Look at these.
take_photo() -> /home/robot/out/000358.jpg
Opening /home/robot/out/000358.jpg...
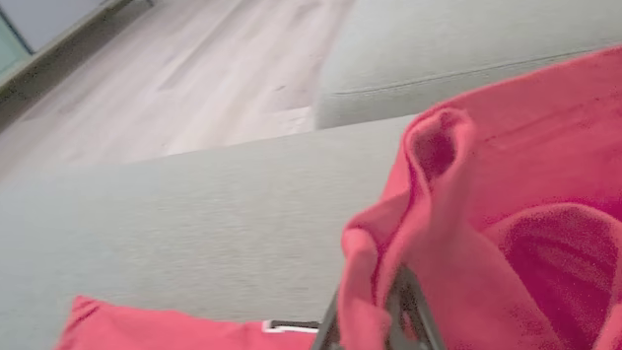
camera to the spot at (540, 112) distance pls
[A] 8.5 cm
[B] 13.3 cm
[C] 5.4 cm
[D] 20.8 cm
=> B
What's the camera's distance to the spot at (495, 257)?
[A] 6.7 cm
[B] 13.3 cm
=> B
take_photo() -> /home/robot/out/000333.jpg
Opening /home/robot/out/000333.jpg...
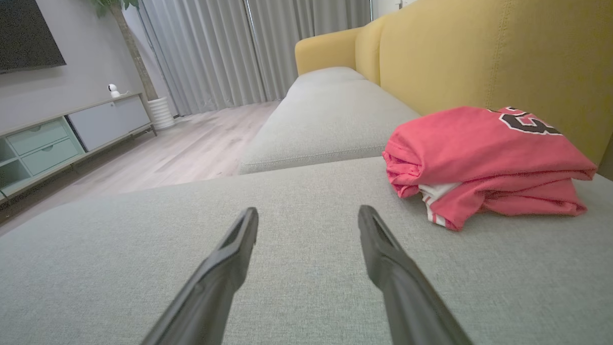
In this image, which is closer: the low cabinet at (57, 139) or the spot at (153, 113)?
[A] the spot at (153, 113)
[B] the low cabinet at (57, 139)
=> B
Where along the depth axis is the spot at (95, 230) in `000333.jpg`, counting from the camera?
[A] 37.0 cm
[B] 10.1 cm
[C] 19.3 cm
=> A
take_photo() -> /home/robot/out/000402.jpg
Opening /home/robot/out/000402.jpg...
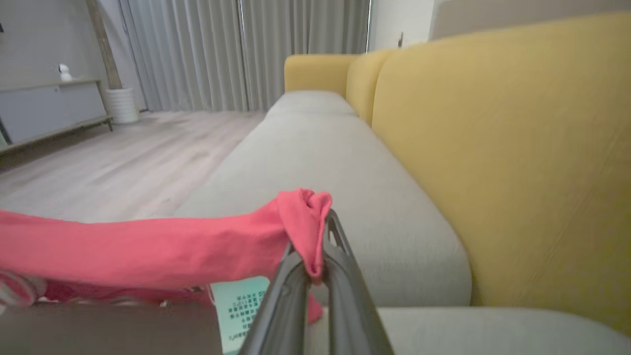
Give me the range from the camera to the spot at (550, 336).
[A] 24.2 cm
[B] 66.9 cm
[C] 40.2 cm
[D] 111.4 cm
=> A
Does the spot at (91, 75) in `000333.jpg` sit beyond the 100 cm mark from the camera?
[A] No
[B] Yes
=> B
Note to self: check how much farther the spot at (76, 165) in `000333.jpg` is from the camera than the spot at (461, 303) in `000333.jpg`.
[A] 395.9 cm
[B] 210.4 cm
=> B
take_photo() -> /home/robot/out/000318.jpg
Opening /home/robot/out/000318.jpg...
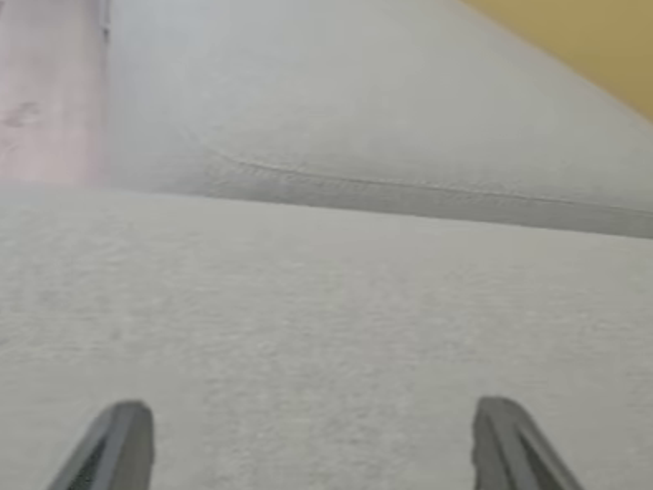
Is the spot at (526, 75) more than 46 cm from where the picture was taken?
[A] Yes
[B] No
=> A
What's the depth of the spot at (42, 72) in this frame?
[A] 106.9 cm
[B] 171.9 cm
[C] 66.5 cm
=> B
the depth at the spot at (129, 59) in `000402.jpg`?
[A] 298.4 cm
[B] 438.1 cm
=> A
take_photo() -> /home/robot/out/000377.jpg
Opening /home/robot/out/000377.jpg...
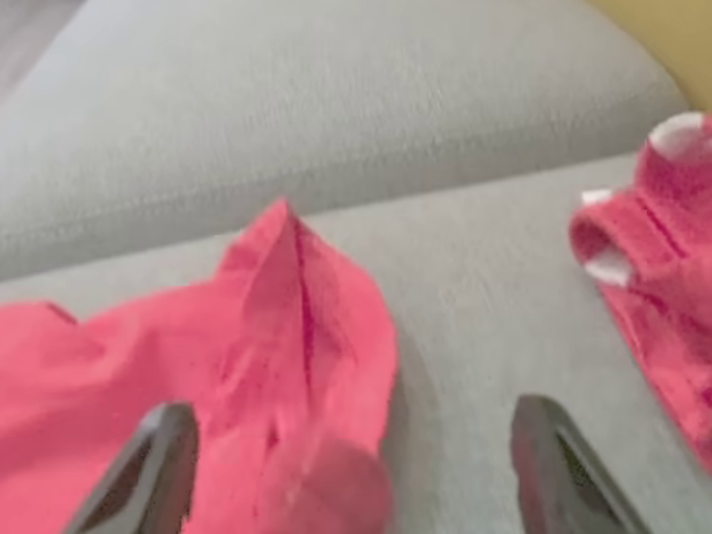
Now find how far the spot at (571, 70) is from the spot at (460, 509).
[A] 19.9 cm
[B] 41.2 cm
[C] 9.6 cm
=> B
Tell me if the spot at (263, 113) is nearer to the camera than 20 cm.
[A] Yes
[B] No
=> B
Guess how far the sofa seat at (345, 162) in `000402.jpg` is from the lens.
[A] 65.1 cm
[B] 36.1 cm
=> A
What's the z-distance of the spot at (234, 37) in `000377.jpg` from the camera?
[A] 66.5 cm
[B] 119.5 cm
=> A
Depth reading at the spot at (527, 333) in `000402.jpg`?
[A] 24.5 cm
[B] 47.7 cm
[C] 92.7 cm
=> A
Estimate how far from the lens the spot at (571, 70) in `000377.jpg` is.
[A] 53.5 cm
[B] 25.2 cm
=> A
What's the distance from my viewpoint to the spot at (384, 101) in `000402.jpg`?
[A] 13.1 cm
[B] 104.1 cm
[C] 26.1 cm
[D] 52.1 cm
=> B
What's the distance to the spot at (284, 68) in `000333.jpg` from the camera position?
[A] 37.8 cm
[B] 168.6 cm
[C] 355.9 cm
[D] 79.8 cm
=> C
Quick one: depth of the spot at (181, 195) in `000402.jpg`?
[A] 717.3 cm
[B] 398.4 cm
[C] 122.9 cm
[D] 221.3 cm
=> C
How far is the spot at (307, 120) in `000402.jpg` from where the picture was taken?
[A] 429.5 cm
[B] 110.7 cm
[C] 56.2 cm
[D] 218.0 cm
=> B
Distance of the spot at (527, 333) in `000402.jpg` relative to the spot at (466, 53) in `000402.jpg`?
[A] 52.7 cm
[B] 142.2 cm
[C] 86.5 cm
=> A
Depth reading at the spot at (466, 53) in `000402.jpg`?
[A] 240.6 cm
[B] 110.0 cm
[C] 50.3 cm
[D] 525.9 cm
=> C
